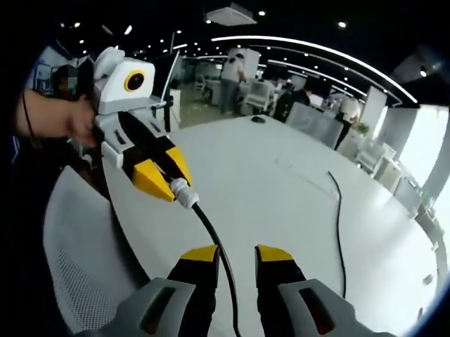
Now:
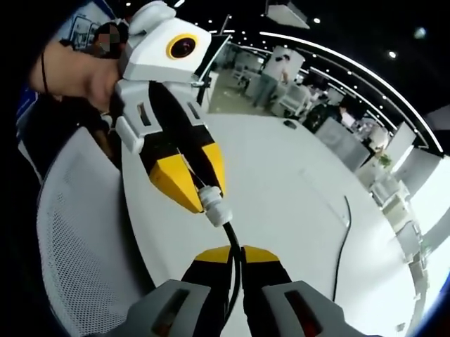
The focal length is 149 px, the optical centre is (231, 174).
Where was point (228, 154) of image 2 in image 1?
[203, 162]
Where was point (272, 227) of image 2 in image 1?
[260, 217]
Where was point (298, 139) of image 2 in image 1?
[269, 131]
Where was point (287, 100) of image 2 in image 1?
[253, 98]
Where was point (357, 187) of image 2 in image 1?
[342, 161]
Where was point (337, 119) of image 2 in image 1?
[305, 102]
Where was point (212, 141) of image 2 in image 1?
[173, 146]
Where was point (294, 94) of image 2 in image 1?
[258, 90]
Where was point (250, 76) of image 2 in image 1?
[212, 84]
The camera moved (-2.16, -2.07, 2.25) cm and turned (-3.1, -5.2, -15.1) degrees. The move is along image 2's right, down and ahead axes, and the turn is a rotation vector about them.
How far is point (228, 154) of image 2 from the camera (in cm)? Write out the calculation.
In image 1: (203, 162)
Lens distortion: small
Without the rotation = (203, 162) rotated by (3.1, 5.2, 15.1) degrees = (222, 149)
Parallax in x = 222 - 228 = -6 px, too small to triangulate
Depth by eye ≈ 48.0 cm
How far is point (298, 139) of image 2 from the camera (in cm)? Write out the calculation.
In image 1: (269, 131)
Lens distortion: too large to triangulate
Depth by eye ≈ 79.5 cm
